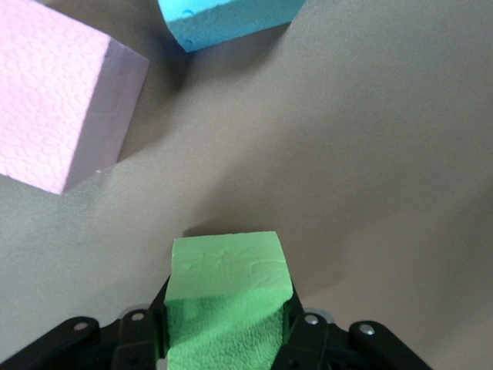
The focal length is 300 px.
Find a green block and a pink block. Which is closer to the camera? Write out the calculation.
Green block: pixel (229, 287), depth: about 13.2 cm
Pink block: pixel (71, 81), depth: about 9.9 cm
Comparison: 9.9 < 13.2
Closer to the camera: pink block
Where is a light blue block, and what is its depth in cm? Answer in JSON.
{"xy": [201, 23], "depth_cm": 11.3}
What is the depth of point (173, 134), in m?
0.166
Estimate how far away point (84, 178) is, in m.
0.127
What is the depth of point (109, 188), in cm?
17.1
